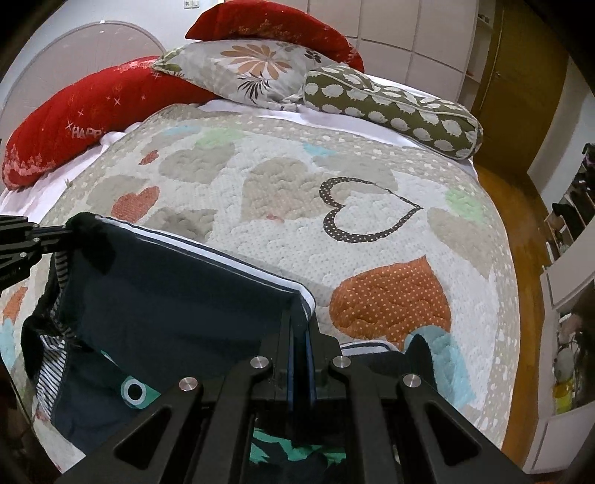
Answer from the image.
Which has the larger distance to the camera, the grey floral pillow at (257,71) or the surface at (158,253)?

grey floral pillow at (257,71)

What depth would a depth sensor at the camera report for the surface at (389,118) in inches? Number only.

15.0

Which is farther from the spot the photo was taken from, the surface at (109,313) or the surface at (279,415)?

surface at (109,313)

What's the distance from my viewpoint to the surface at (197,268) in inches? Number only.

5.4

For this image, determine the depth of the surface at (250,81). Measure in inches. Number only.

16.2

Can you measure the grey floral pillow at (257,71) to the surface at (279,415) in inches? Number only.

24.7

